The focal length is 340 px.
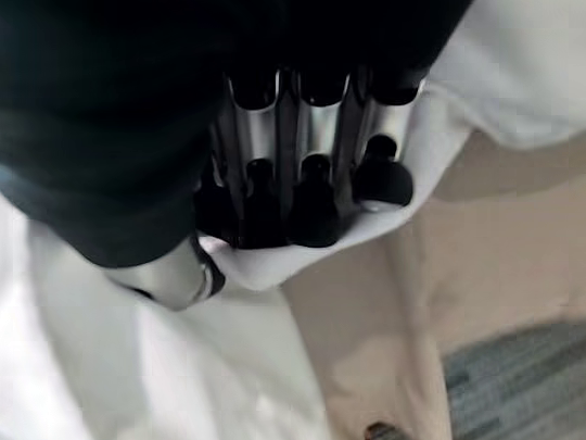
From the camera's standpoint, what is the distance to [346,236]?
11.1cm

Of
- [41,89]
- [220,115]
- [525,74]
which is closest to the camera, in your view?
[41,89]

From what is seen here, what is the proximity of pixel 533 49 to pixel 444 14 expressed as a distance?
9.5cm

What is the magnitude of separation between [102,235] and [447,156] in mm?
156

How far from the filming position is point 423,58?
0.218 ft

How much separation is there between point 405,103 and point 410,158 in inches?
3.06

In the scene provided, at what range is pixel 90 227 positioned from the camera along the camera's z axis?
6.4 centimetres

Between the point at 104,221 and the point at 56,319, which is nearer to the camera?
the point at 104,221

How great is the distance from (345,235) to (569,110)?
114 millimetres

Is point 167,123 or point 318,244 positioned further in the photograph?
point 318,244

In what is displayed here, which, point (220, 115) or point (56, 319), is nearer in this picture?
point (220, 115)

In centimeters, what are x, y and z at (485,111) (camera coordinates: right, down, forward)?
(8.6, -4.9, 16.2)

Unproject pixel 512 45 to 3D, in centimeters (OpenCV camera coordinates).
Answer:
(7.5, -5.9, 12.4)

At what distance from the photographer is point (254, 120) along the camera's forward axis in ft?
0.254

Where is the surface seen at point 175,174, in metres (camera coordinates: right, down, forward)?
(-0.022, -0.008, 0.062)

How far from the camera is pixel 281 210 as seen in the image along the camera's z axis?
96mm

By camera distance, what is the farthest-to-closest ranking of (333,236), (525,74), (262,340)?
(262,340) → (525,74) → (333,236)

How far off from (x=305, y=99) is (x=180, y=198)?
1.30 inches

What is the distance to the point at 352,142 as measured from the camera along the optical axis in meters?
0.090

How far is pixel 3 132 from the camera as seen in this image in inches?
2.39

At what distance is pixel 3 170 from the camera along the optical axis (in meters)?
0.054

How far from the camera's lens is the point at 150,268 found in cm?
8.5

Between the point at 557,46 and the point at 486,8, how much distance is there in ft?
0.129
